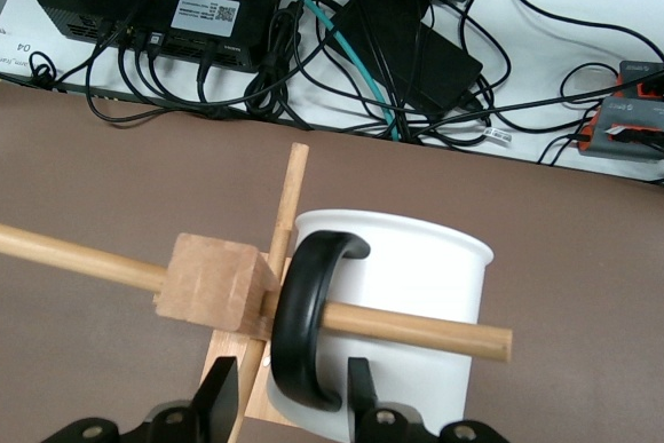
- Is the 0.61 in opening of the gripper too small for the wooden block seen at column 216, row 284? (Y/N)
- Y.
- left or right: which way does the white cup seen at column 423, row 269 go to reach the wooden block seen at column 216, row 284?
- Left.
